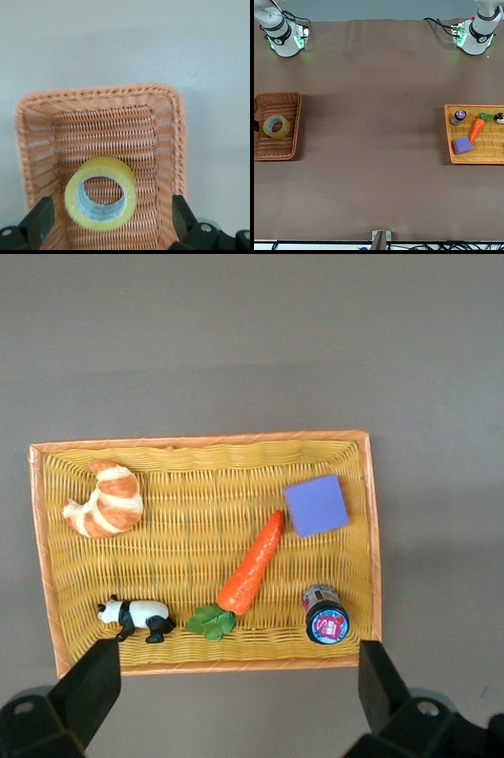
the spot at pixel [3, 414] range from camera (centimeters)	53.4
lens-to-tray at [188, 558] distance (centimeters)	54.0
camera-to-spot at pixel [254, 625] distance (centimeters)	54.2
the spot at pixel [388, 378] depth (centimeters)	52.5
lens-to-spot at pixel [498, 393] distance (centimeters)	52.4
